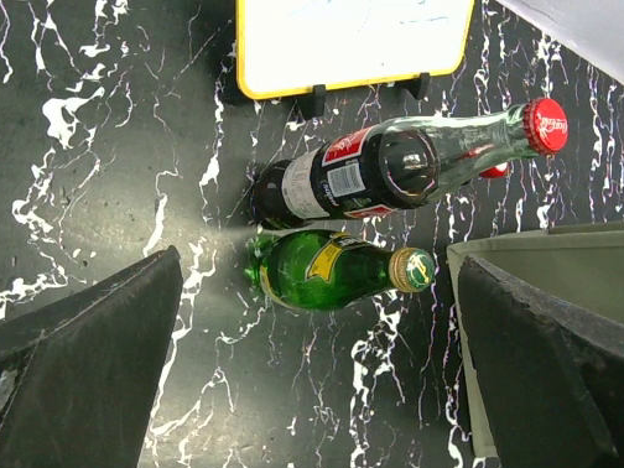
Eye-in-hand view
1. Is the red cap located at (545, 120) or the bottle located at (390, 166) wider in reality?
bottle
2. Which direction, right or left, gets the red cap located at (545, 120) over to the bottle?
left
